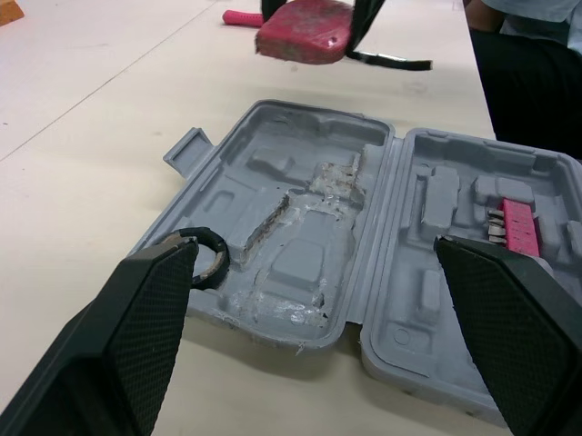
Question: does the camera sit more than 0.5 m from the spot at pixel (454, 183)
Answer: Nope.

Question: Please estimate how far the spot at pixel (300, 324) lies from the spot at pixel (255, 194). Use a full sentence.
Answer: The distance from the spot at pixel (300, 324) to the spot at pixel (255, 194) is 0.093 m.

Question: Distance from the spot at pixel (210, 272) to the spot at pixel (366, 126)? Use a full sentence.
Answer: Going straight from the spot at pixel (366, 126) to the spot at pixel (210, 272) covers 0.168 m.

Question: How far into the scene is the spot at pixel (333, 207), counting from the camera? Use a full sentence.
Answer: The spot at pixel (333, 207) is at a depth of 0.226 m.

